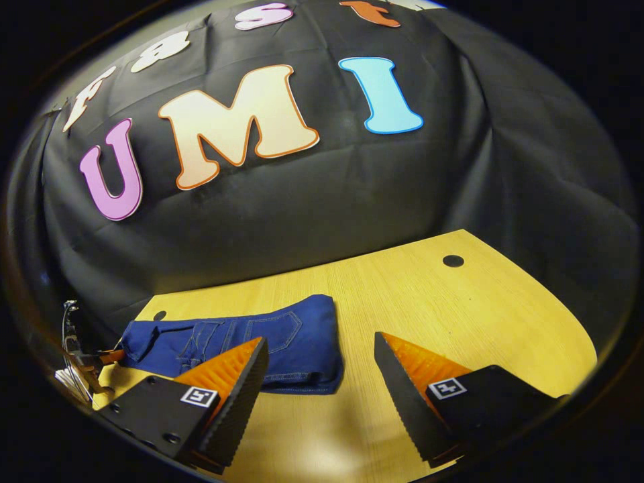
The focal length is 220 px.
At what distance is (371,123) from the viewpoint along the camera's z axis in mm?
476

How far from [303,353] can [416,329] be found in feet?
0.719

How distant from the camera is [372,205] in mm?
566

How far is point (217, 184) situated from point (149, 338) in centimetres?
50.2

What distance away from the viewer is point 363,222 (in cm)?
58.4

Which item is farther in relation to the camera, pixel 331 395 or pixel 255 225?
pixel 255 225

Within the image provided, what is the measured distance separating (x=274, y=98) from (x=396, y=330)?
658mm

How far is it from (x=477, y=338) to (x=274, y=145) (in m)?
0.642

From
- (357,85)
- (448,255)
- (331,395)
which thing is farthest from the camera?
(448,255)

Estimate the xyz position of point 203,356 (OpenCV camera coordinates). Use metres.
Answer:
(-0.237, 0.260, 0.327)

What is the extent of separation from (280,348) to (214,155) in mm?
515

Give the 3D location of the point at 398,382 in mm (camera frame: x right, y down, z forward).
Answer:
(45, 92, 95)

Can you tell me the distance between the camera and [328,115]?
0.459 meters

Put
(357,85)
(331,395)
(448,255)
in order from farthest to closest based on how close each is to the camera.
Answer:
1. (448,255)
2. (357,85)
3. (331,395)

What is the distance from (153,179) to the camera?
43.9cm

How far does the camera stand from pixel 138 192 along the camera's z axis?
1.420 feet

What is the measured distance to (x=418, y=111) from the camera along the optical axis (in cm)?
47.6

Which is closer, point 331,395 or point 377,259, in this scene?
point 331,395

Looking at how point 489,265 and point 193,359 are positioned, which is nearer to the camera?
point 193,359

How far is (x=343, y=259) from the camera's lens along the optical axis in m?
0.641

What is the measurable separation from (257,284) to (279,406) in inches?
15.53

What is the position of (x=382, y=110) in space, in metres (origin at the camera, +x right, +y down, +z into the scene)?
(0.165, -0.402, 0.467)

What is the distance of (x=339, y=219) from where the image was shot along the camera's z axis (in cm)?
56.8
